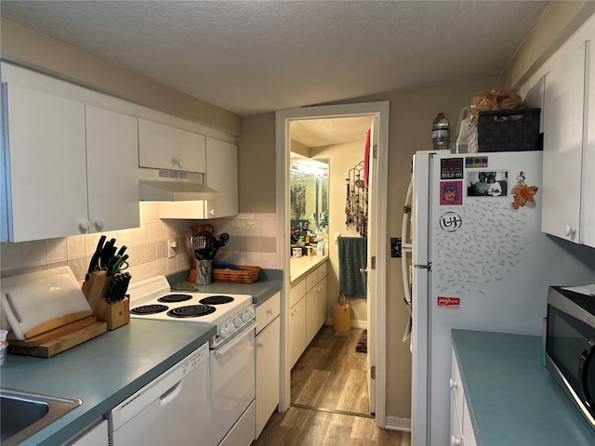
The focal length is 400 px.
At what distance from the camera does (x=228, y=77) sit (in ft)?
6.79

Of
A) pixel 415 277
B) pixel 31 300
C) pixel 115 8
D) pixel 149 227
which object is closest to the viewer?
pixel 115 8

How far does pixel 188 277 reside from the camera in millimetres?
2873

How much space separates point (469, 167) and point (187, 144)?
152 centimetres

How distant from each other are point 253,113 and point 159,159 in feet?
3.27

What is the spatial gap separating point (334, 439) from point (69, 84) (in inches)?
98.8

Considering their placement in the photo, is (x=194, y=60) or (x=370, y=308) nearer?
(x=194, y=60)

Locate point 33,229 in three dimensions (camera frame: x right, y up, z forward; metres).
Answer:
(-0.93, -0.02, 1.42)

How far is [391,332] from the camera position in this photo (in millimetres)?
2760

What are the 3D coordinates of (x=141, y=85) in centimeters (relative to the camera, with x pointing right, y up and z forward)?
(-76, 67, 196)

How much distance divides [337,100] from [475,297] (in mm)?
1581

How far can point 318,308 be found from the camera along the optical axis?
4352 mm

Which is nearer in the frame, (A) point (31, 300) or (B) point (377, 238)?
(A) point (31, 300)

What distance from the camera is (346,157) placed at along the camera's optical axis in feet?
15.3

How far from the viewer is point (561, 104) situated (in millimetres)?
1446

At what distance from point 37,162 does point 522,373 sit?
188cm

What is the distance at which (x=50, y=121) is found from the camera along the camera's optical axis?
147cm

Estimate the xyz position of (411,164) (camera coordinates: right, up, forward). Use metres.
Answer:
(0.73, 0.37, 2.60)

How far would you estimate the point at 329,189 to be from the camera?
4.76 metres

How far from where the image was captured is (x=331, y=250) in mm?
4770

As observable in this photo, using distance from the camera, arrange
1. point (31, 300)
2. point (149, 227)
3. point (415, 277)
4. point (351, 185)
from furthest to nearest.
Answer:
point (351, 185) → point (149, 227) → point (415, 277) → point (31, 300)

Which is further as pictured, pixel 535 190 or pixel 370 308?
pixel 370 308

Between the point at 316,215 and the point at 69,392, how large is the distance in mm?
3822
